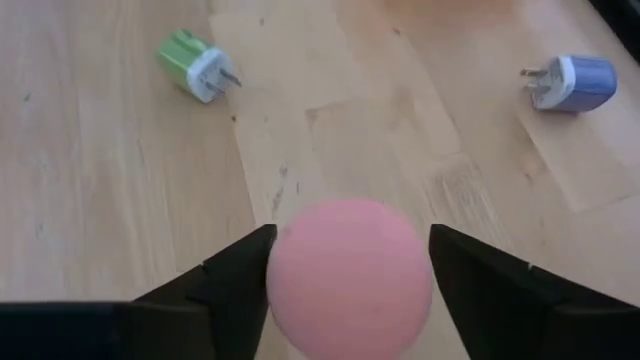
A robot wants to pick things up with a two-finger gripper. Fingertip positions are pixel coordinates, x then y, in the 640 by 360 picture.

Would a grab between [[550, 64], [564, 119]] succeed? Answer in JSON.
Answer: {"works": true}

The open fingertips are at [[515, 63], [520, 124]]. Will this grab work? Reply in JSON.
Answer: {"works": false, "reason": "slips"}

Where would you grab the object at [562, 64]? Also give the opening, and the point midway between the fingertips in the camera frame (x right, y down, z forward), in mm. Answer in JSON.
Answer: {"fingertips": [[538, 63], [586, 124]], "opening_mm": 52, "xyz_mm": [163, -62, 218]}

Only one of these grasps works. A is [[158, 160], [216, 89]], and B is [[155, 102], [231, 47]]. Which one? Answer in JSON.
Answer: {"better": "B", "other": "finger_hits_object"}

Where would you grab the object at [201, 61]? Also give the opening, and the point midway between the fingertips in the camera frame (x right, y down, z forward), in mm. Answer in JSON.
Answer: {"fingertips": [[171, 110], [232, 50]], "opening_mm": 58, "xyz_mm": [-76, -67, 209]}

